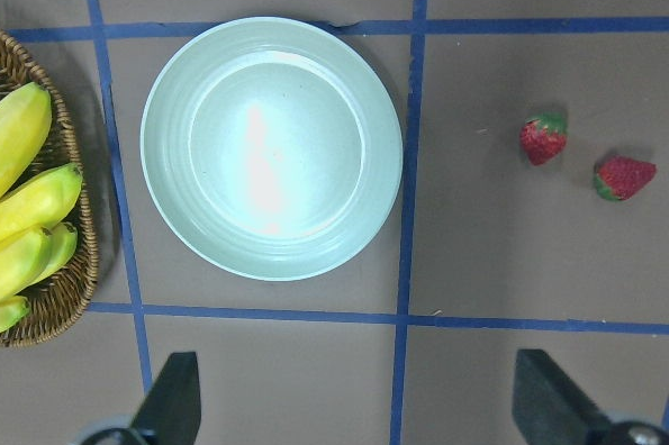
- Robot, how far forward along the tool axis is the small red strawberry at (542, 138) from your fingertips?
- 227 mm
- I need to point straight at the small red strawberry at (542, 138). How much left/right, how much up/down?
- right: 140 mm, up: 60 mm
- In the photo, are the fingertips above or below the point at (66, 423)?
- above
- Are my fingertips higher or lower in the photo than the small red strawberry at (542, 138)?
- lower
